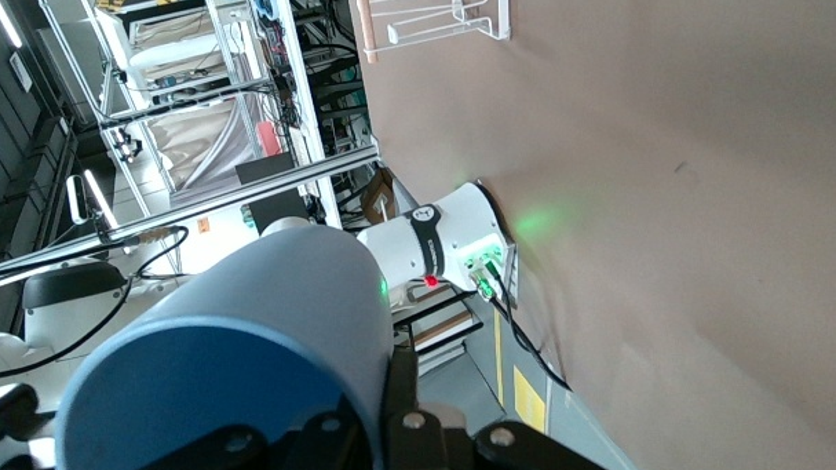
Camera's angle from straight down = 75°
